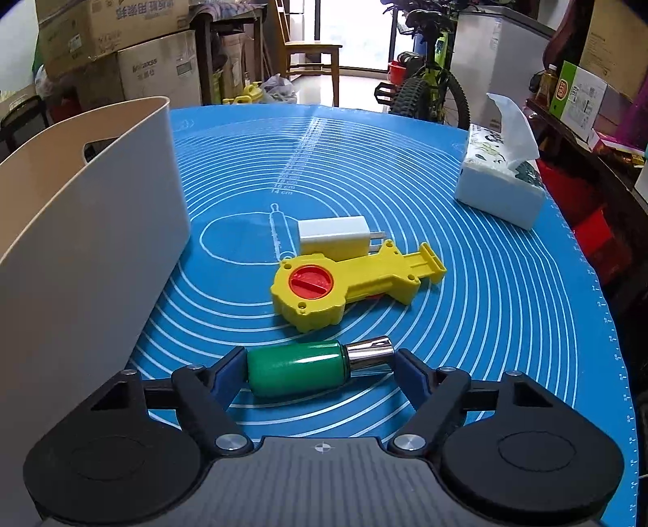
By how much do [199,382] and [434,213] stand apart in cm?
25.0

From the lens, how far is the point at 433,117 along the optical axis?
0.66m

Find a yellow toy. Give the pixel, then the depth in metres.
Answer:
(348, 283), 0.178 metres

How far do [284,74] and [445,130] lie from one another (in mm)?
1566

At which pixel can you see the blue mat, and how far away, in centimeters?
[465, 283], 21.0 centimeters

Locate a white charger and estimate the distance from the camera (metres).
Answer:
(333,239), 0.188 metres

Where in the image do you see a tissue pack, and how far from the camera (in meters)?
(500, 190), 0.242 meters

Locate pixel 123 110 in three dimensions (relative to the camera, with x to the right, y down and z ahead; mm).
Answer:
(-155, -136, 165)

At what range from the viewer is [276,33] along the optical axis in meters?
1.31

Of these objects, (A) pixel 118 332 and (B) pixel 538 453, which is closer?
(B) pixel 538 453

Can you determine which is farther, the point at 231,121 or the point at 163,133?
the point at 231,121

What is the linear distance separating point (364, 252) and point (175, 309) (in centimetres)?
13.4

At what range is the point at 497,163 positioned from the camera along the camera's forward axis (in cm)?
23.7

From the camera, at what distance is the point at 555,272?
0.22 metres

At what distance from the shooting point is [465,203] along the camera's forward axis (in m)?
0.27

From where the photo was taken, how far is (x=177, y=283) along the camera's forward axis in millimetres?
204

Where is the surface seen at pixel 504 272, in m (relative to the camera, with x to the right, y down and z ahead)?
(0.150, -0.011, 0.219)

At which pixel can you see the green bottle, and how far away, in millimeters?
[297,367], 132 millimeters

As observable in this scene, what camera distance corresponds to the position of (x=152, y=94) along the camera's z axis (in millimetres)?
684

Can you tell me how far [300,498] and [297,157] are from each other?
0.34m

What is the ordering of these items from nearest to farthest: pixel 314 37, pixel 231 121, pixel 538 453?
pixel 538 453 < pixel 231 121 < pixel 314 37

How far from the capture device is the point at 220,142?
35.6 cm
